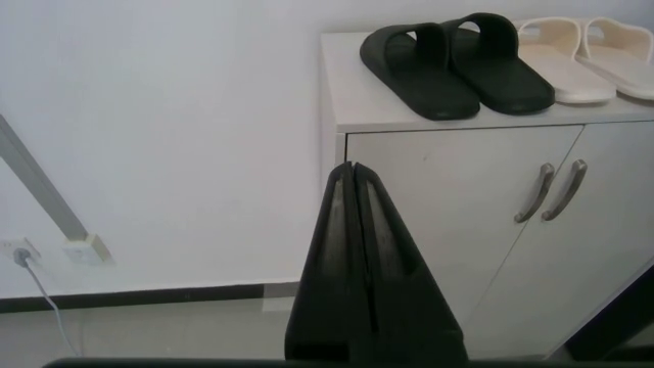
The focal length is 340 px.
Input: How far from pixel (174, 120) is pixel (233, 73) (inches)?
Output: roughly 5.4 in
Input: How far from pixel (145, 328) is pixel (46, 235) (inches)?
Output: roughly 13.1 in
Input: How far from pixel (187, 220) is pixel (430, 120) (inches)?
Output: roughly 23.6 in
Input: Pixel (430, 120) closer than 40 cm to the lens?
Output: yep
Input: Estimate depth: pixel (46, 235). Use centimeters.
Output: roughly 72.6 cm
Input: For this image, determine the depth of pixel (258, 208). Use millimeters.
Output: roughly 723 mm
